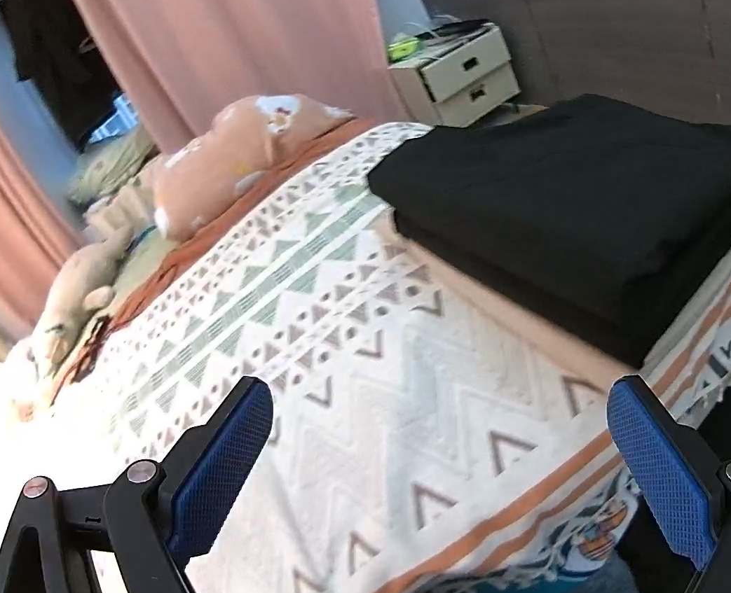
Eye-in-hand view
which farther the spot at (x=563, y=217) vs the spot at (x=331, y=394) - the spot at (x=331, y=394)
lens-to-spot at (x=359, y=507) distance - 372 mm
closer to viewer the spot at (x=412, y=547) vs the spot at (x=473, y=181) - the spot at (x=412, y=547)
